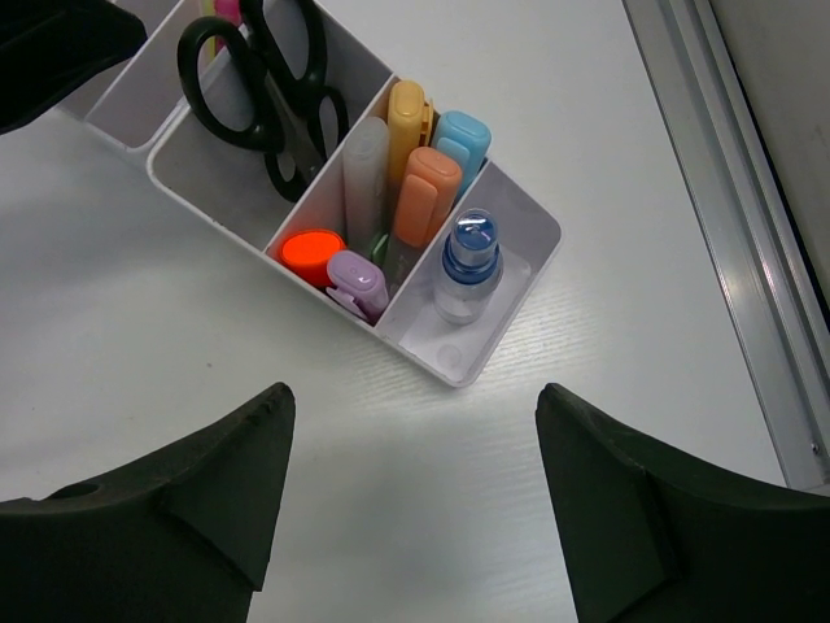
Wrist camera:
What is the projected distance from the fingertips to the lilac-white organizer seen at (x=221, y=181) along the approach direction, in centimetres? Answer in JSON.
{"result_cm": 10.6}
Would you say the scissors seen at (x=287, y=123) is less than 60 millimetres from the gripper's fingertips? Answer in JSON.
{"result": false}
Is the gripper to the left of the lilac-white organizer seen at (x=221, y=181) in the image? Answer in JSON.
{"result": false}
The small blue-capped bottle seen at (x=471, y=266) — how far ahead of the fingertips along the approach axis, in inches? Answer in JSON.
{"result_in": 2.4}
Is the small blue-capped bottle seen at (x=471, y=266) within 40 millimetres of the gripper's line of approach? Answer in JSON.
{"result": true}
